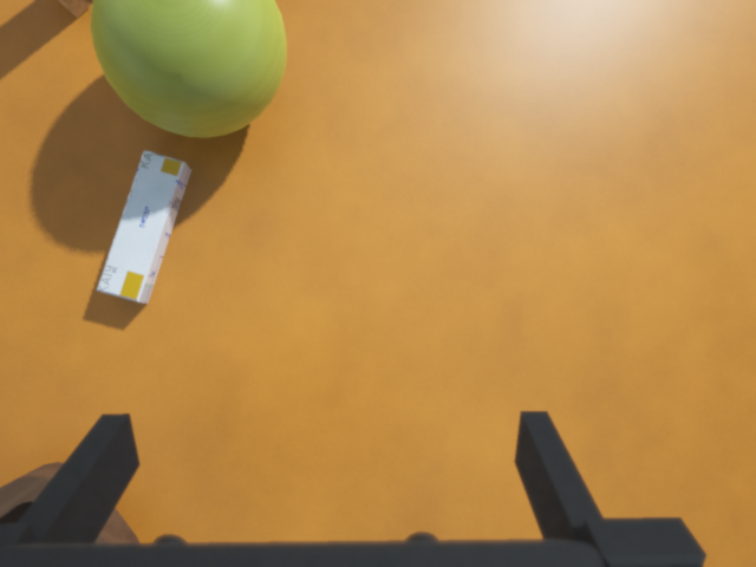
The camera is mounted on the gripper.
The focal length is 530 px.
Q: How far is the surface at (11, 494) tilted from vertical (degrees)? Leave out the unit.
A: 90
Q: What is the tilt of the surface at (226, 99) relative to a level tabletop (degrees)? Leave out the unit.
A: 64
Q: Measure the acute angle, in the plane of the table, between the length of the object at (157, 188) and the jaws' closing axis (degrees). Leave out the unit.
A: 74
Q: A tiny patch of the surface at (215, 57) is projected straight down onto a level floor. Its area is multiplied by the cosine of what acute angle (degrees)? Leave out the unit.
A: 39
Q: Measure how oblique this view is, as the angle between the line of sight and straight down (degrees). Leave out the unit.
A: 8
